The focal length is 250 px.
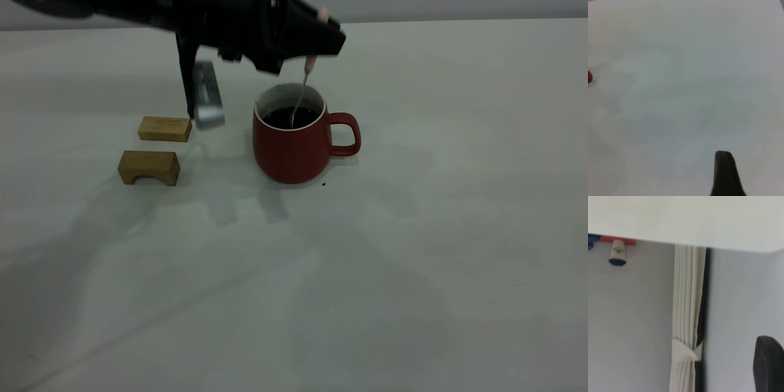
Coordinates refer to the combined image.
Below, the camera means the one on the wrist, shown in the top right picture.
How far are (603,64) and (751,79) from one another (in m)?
0.344

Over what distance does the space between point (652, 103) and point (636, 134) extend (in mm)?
76

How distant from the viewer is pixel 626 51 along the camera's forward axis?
605 mm

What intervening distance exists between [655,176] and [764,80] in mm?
303

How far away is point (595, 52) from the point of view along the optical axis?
0.609 m

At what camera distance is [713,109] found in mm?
516

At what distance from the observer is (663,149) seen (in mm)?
482

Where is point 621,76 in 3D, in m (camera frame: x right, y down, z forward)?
(-0.150, -0.050, 0.571)

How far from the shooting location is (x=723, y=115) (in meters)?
0.509

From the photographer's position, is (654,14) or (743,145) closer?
(743,145)

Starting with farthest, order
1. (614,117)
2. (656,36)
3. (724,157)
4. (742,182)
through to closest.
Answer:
(656,36) → (614,117) → (742,182) → (724,157)

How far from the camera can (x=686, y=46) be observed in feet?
1.972

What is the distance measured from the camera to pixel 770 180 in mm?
444

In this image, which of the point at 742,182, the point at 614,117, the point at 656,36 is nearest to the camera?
the point at 742,182

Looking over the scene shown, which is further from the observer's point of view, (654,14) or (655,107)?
(654,14)

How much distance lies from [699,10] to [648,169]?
422 mm

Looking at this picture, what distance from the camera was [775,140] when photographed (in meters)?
0.478

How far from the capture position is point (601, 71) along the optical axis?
0.581m

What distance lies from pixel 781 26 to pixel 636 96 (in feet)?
1.258

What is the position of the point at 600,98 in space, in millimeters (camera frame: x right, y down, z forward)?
(-189, 2, 545)

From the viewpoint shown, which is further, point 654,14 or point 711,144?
point 654,14

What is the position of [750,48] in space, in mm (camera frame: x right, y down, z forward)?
(149, -116, 587)

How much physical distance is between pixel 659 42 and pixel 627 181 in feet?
1.091
